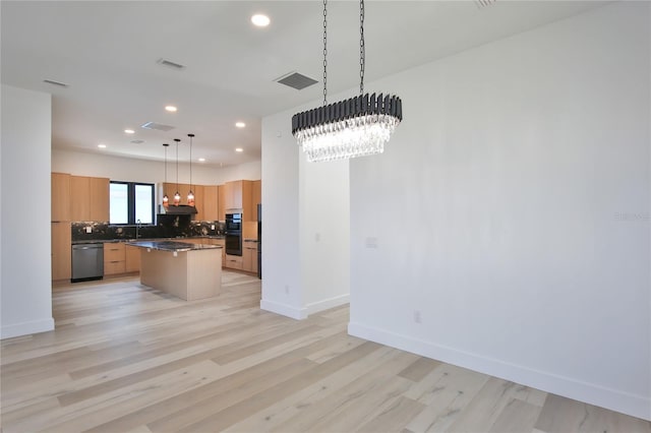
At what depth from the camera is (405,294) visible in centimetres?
367

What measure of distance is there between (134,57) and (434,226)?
336cm

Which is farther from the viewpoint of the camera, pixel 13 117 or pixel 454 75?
pixel 13 117

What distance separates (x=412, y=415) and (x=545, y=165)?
2.22 m

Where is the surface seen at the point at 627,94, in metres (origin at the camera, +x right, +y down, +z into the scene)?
(2.20, -0.89, 2.51)

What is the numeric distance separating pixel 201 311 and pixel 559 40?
5.29 m

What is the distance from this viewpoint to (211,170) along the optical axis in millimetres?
10422

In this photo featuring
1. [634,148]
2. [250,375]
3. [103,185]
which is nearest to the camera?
[634,148]

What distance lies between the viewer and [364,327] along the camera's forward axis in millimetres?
4027

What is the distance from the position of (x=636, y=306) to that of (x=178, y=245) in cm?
654

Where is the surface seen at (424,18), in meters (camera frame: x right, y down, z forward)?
(0.79, -1.57, 2.73)

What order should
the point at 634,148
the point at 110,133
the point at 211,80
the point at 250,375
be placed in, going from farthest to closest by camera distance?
the point at 110,133 > the point at 211,80 > the point at 250,375 > the point at 634,148

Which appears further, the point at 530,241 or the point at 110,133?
the point at 110,133

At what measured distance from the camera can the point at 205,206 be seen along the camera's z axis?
9875 millimetres

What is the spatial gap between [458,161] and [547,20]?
128cm

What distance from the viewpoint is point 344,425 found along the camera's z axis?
2.34 m

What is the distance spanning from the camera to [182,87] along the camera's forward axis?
4.08 metres

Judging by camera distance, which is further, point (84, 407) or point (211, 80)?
point (211, 80)

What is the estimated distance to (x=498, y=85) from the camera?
121 inches

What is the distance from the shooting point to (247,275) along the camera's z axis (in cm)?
841

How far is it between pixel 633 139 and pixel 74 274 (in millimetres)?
9242

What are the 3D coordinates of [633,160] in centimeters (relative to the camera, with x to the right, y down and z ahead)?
(222, -41, 248)

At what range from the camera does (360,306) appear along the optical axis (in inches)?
161
